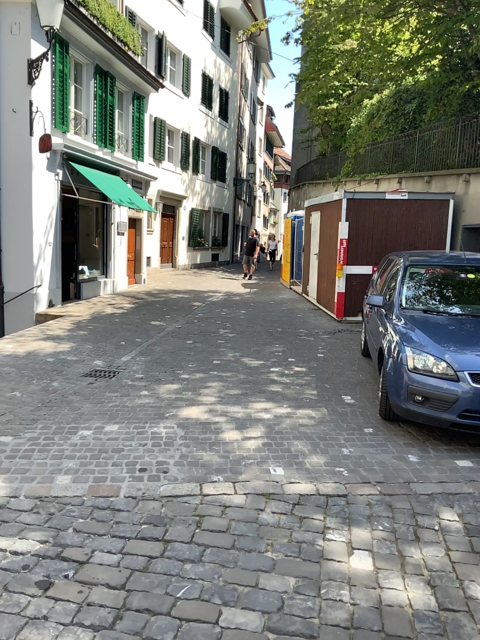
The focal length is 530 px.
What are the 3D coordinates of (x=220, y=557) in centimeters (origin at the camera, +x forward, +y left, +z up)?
(263, 10, -118)

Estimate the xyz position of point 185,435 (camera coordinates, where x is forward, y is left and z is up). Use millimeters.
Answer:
(4191, 441, -921)

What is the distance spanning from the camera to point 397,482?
3.56 metres

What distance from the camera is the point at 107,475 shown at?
3484mm

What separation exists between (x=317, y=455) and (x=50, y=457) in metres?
1.91

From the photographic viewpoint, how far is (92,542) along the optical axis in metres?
2.72

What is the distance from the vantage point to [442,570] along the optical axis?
2.60m

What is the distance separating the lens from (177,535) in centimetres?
282

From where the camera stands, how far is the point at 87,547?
8.79ft

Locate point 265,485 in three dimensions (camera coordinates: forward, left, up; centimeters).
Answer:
(345, -16, -108)

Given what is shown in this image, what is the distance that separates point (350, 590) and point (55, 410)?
305 centimetres

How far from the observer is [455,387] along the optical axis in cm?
391

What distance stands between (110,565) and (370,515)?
59.1 inches

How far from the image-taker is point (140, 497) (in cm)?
322

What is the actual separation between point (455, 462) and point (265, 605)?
2.14m

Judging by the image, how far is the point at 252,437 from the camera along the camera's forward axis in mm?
4203
